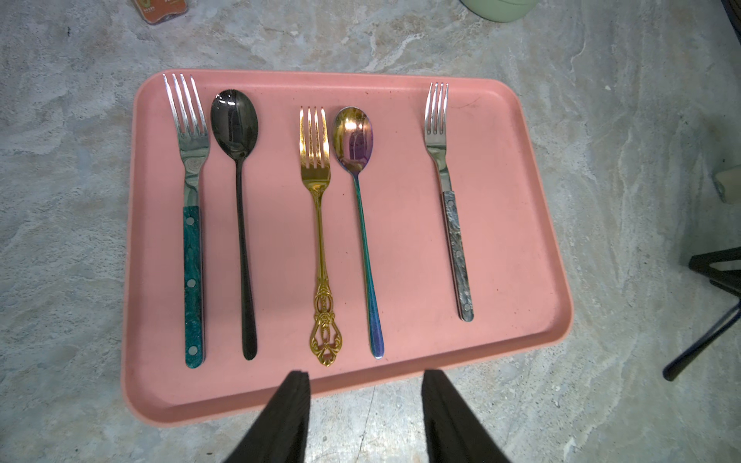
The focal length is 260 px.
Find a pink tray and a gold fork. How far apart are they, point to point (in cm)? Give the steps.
Pink tray: pixel (523, 307), depth: about 25.5 cm
Gold fork: pixel (315, 159), depth: about 24.2 cm
Difference across the image: about 24.2 cm
Depth difference = 25.5 - 24.2 = 1.3 cm
Distance = sqrt(difference across the image^2 + depth difference^2) = sqrt(24.2^2 + 1.3^2) = 24.2 cm
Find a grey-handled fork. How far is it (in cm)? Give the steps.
Position in the image: (436, 108)
Edge pixels: (433, 82), (458, 315)
Apparent size = sqrt((458 - 433)^2 + (315 - 82)^2) = 234 px
Actual size: about 23.3 cm
Distance = focal length * actual size / apparent size = 260 * 23.3 / 234 = 25.9 cm
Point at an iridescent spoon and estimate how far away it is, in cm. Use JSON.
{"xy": [351, 130], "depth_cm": 23.4}
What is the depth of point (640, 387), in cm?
26.6
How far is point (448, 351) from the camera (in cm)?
23.2
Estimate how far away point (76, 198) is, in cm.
20.6
